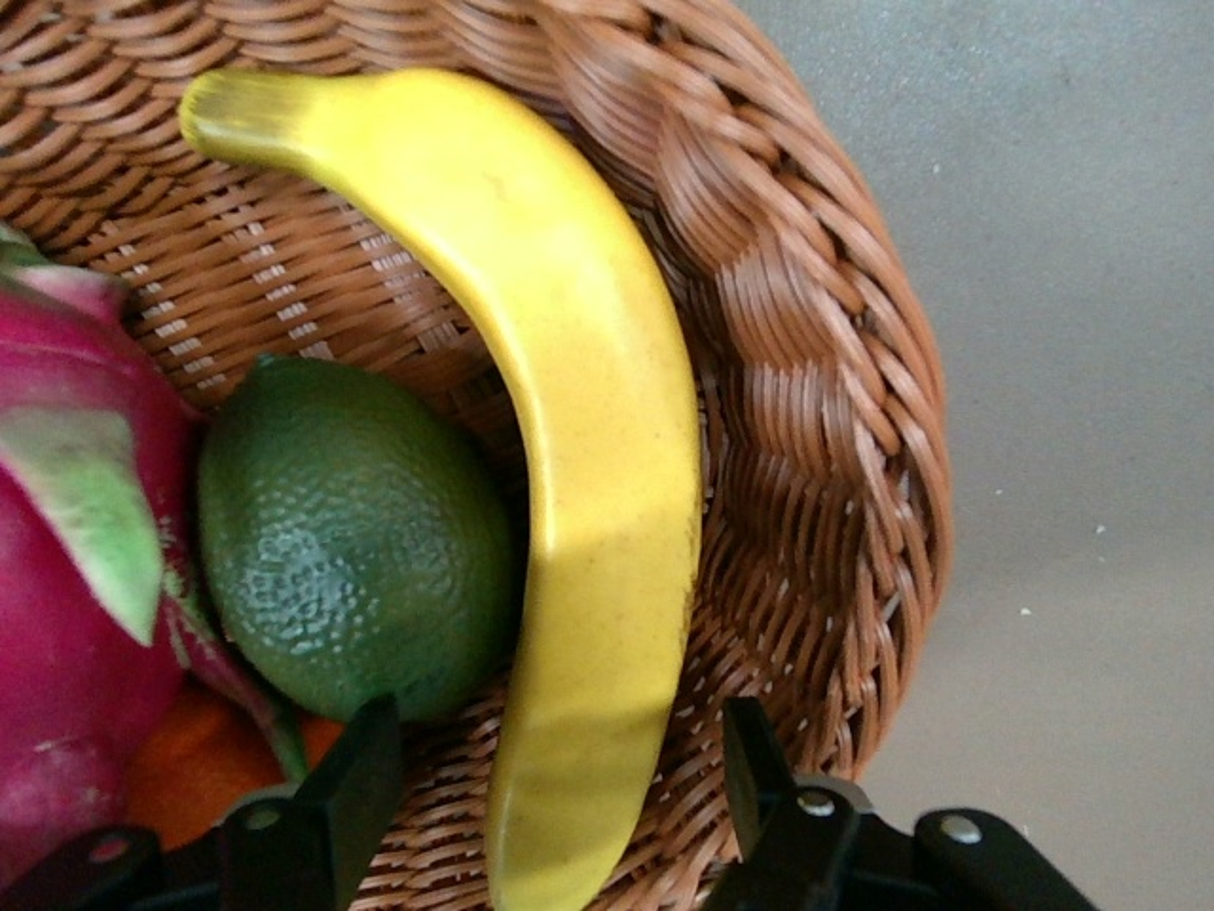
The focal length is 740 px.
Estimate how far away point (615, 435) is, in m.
0.141
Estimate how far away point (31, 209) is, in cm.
16.5
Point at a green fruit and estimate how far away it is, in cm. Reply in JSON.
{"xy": [353, 538], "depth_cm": 13.6}
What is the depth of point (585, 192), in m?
0.132
